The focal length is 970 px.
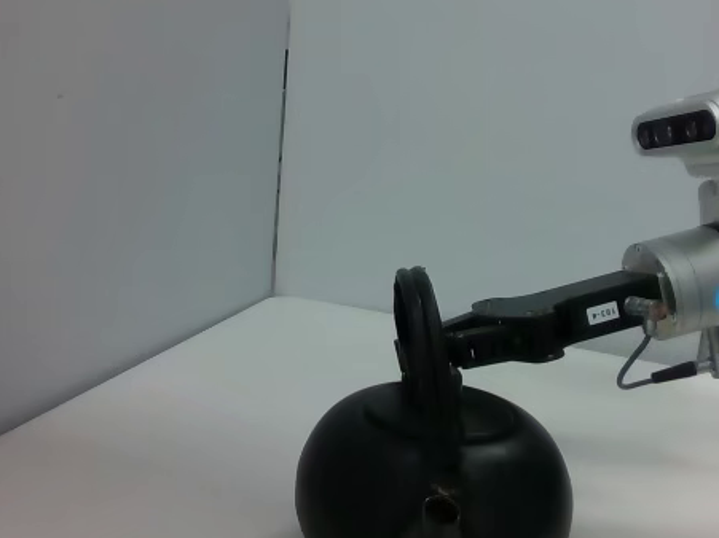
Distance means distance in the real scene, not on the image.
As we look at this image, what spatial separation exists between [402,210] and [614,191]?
192 millimetres

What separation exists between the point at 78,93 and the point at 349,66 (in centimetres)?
32.6

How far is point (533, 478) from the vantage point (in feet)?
1.43

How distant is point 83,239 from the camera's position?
2.168ft

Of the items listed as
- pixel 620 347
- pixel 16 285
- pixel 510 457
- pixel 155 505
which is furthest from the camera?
pixel 620 347

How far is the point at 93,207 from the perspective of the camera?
665mm

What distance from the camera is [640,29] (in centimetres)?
80.4

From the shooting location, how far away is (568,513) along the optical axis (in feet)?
1.49

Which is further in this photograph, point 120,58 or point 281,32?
point 281,32

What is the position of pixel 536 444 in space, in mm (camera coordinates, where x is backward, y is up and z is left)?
(-448, -81, -81)

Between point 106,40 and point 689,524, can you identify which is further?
point 106,40

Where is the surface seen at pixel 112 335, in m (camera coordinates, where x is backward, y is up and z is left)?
(-0.713, -0.049, 0.182)

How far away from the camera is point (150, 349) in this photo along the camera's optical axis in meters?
0.77

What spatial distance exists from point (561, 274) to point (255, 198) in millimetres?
287

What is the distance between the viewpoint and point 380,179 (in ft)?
2.98

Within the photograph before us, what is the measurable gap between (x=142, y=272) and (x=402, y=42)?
12.65 inches

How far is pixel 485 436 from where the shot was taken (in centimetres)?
43.9

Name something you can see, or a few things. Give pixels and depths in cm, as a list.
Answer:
- teapot (436, 505): 42.0 cm
- handle (415, 335): 45.1 cm
